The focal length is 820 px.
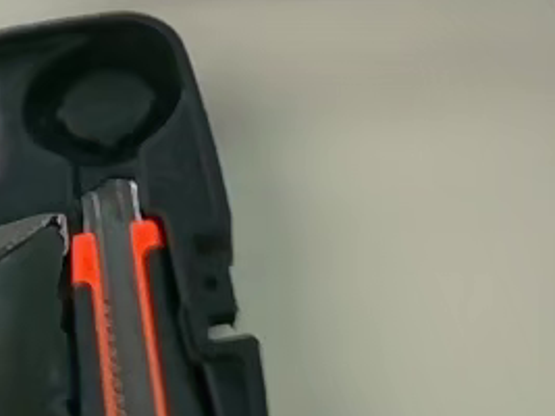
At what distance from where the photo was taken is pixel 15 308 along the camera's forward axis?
8.5 cm

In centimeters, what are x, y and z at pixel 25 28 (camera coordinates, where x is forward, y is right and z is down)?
(29.4, -9.1, -6.5)

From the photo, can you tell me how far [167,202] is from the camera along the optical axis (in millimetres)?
251

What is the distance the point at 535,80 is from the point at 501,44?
0.78 inches

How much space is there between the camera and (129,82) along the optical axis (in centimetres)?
28.8

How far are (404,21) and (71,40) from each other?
0.12 metres

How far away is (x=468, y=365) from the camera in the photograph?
23.6 cm

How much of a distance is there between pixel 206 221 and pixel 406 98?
0.09 metres

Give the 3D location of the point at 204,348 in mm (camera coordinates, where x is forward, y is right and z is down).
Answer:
(220, -19, 38)

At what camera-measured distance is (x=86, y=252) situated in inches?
9.68

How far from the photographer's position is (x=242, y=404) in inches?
8.46

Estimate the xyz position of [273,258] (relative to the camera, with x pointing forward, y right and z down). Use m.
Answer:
(0.261, -0.001, 0.016)

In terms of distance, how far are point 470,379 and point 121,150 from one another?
13.1 cm

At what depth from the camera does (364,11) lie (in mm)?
318

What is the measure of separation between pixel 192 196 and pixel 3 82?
89 mm

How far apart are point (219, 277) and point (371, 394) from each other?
0.05 meters

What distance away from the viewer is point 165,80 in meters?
0.28

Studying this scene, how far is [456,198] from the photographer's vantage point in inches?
10.52
